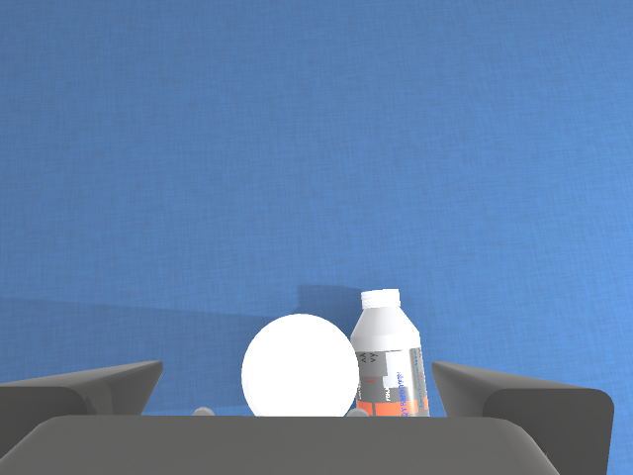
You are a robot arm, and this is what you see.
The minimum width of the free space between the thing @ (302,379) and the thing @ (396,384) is 0.6 cm.
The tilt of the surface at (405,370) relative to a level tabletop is 16 degrees.
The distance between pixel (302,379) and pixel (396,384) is 9.6 cm.
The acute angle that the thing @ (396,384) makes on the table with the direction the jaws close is 86 degrees.
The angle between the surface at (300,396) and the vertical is 90 degrees.
